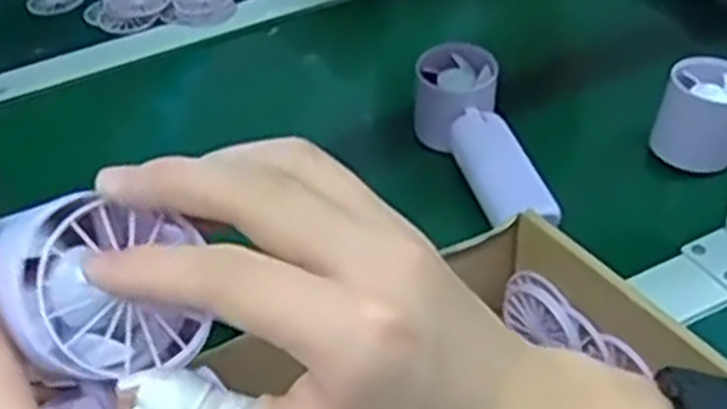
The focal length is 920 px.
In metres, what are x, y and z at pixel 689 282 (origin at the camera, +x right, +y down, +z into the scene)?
(0.184, 0.044, 0.527)

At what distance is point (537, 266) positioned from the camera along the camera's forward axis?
455 mm

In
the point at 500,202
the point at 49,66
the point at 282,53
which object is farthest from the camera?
the point at 282,53

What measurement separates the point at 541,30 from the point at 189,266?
1300 mm

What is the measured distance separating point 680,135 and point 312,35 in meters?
0.40

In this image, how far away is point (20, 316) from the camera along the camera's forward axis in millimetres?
244

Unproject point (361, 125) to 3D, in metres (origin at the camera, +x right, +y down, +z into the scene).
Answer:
(-0.003, -0.082, 0.957)

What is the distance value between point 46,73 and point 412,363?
23.48 inches

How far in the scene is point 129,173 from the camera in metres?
0.25

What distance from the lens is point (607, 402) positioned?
0.890 feet

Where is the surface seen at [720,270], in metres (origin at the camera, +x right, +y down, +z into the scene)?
(0.200, 0.038, 0.526)

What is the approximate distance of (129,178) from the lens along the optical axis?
0.25 m

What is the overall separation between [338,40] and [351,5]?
0.04 m

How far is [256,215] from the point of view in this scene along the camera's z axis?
243mm

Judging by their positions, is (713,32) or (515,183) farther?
(713,32)

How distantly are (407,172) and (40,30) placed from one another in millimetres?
389

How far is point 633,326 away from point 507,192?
0.571 ft

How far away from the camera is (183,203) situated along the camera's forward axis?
0.25m

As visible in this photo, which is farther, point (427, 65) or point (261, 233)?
point (427, 65)

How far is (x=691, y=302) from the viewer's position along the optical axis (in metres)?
0.52

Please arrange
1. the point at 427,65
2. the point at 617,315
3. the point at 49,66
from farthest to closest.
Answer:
the point at 49,66 > the point at 427,65 > the point at 617,315

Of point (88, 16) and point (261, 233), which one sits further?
point (88, 16)

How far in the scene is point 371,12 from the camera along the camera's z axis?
891 millimetres
